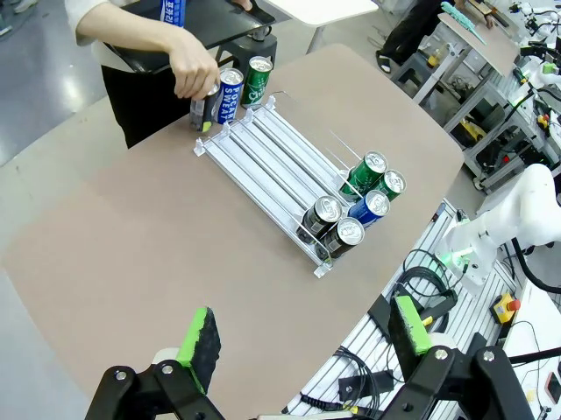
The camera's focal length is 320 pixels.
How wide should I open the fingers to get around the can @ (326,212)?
Approx. 2 inches.
